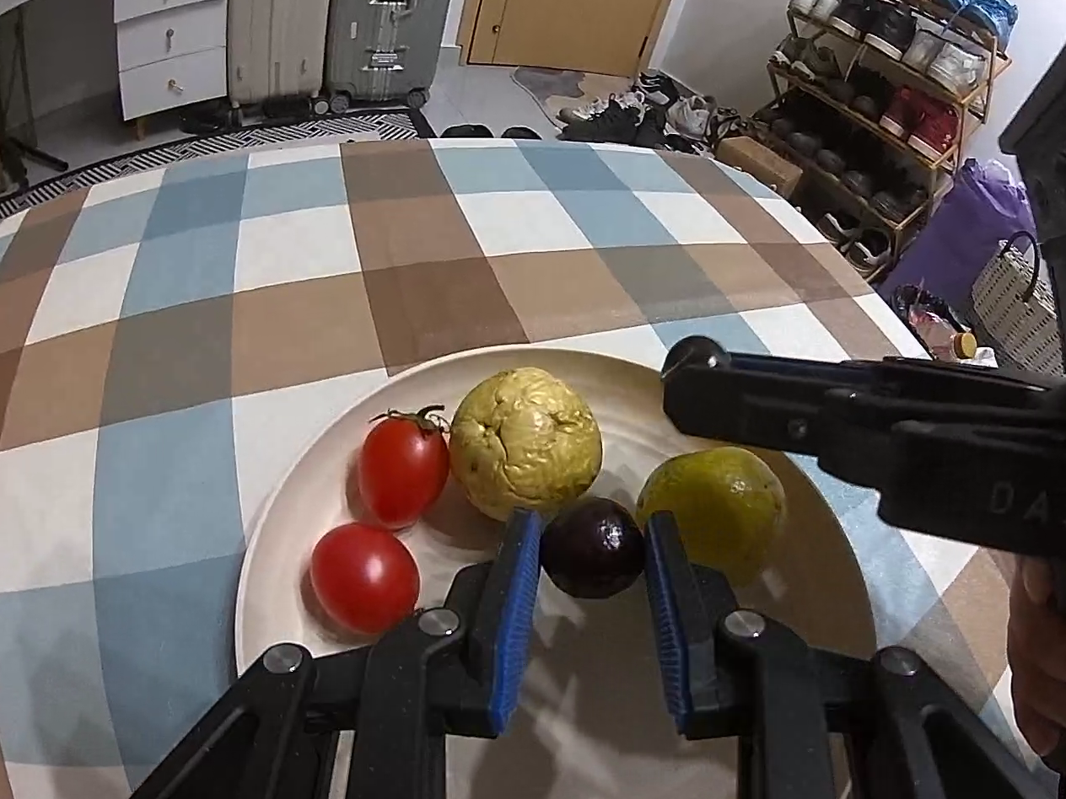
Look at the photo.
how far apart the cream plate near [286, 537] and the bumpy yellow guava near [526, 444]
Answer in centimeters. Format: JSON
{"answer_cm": 8.7}
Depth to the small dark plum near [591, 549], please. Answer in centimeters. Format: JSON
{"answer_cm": 12.2}
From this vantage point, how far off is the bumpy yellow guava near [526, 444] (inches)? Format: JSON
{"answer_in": 6.3}
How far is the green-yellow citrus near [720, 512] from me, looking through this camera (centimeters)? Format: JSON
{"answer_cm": 16.2}
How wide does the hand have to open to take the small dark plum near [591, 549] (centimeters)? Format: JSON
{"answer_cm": 2.5}
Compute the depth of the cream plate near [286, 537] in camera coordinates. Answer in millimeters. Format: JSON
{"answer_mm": 143}
